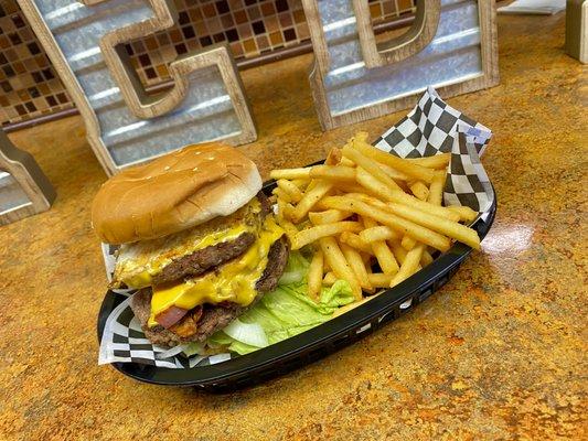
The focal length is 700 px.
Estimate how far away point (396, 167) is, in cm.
48.3
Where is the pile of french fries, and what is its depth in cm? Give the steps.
Location: (370, 216)
Endpoints: (277, 212), (473, 218)
Size in pixels = √((473 − 277)² + (218 − 212)²) = 196 px
Physical size ≈ 13.2 cm
Distance from the camera = focal length × physical size ÷ size in pixels = 700 × 13.2 ÷ 196 = 47.1 cm
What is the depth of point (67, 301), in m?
0.59
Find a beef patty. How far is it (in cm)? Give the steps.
Location: (209, 312)
Endpoints: (146, 335), (285, 266)
Size in pixels = √((285 − 146)² + (335 − 266)²) = 155 px
Physical size ≈ 9.9 cm
Distance from the camera = focal length × physical size ÷ size in pixels = 700 × 9.9 ÷ 155 = 44.7 cm
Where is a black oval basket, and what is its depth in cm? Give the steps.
Location: (312, 337)
Endpoints: (140, 380), (491, 225)
Size in pixels = √((491 − 140)² + (380 − 225)²) = 384 px
Physical size ≈ 22.6 cm
Distance from the camera = focal length × physical size ÷ size in pixels = 700 × 22.6 ÷ 384 = 41.2 cm
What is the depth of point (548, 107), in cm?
62.2
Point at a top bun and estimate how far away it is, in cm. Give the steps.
Location: (173, 193)
Endpoints: (92, 219), (255, 167)
Size in pixels = √((255 − 92)² + (219 − 167)²) = 171 px
Physical size ≈ 10.8 cm
Distance from the camera = focal length × physical size ÷ size in pixels = 700 × 10.8 ÷ 171 = 44.2 cm
